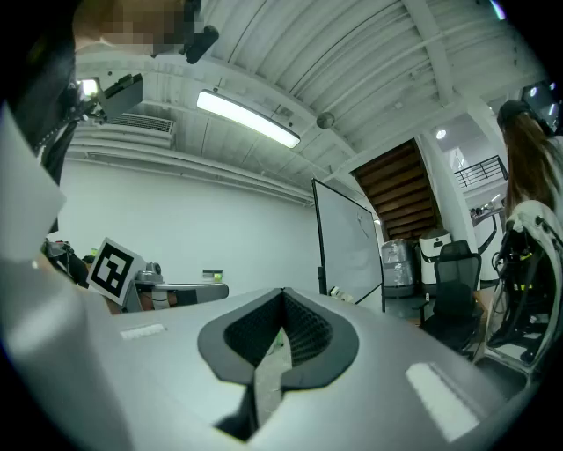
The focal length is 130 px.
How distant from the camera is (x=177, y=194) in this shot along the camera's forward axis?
1842 mm

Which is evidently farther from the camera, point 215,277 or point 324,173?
point 324,173

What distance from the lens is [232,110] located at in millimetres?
1015

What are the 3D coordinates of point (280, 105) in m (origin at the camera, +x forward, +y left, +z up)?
(1.273, 0.026, 1.425)

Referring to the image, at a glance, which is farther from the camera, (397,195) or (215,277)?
(397,195)

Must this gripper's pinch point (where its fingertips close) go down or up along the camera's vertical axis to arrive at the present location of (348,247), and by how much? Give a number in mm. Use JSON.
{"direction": "down", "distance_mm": 115}

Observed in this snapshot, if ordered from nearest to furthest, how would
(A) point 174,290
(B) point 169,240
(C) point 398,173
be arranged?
(A) point 174,290 < (B) point 169,240 < (C) point 398,173

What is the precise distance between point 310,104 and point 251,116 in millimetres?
776

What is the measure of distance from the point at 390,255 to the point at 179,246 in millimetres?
3549

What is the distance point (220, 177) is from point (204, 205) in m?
0.645

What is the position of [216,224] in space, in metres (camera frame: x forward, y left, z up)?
(2.076, 1.088, 0.007)

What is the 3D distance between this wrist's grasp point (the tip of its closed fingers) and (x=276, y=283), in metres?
2.464

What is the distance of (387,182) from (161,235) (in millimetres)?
4013

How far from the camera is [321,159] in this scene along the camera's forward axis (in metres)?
2.239

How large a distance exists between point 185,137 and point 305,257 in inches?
125.86

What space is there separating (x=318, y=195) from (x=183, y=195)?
7.162 feet

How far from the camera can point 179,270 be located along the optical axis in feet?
5.102

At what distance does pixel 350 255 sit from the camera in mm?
916

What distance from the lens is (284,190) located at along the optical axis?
8.622ft

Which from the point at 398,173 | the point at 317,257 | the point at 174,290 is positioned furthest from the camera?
the point at 317,257

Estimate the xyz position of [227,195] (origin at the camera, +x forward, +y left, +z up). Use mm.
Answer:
(2331, 1019, 530)

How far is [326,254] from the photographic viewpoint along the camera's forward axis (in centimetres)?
73.8

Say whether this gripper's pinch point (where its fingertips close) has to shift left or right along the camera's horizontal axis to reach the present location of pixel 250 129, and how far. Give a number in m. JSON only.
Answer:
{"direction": "left", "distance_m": 0.360}

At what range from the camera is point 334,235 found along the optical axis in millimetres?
843

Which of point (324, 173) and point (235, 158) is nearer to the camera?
point (235, 158)

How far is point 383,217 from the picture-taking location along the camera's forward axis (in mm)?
2664

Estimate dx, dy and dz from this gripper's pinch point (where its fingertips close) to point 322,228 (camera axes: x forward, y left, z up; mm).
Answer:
(668, -246, 29)
